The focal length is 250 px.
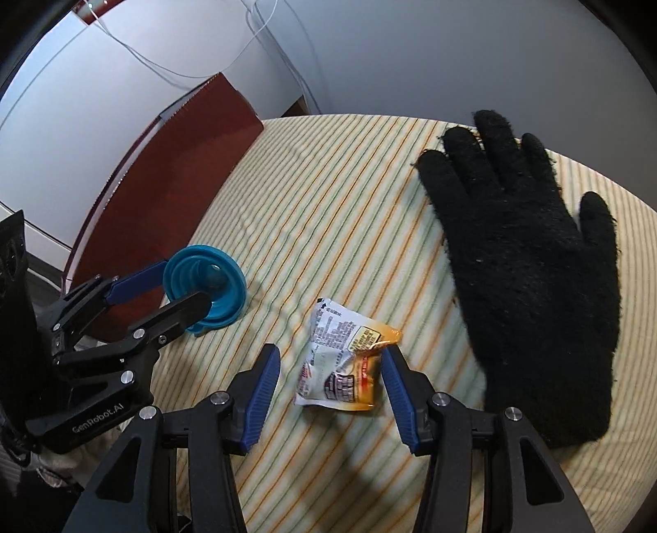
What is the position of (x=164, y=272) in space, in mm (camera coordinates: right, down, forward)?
(-114, -9, 148)

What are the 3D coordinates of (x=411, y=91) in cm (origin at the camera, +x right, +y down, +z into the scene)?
(17.4, -41.5, 40.7)

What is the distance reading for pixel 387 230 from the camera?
15.4cm

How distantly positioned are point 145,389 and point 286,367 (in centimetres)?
8.4

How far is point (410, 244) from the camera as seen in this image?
144mm

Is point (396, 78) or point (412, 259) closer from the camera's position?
point (412, 259)

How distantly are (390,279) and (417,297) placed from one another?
0.019 metres

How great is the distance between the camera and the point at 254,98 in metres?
0.444

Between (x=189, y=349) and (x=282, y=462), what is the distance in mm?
118

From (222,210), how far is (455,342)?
0.233 m

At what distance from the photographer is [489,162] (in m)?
0.120

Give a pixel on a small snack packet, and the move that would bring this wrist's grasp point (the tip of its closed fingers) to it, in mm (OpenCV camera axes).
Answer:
[345,361], offset (6, 0, -12)

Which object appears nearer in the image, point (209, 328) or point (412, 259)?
point (412, 259)

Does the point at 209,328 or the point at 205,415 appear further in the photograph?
the point at 209,328

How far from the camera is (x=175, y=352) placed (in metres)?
0.188

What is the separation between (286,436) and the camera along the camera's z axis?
13.0cm

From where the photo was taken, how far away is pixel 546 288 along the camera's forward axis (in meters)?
0.089

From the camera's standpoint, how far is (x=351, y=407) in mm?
110
